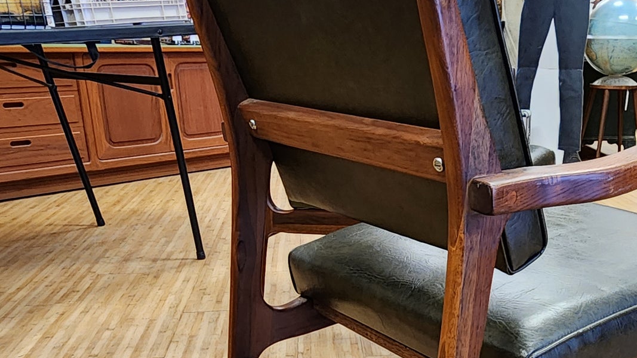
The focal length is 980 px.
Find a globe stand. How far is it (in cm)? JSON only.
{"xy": [622, 96], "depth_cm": 384.2}
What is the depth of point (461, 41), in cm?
124.9
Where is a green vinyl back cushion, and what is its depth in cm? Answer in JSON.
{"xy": [366, 59], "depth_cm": 131.8}
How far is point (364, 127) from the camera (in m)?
1.34
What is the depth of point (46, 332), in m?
2.29
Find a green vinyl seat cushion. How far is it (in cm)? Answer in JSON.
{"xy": [538, 304], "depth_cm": 142.9}
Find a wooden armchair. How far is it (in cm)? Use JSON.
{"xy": [484, 272], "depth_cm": 133.3}
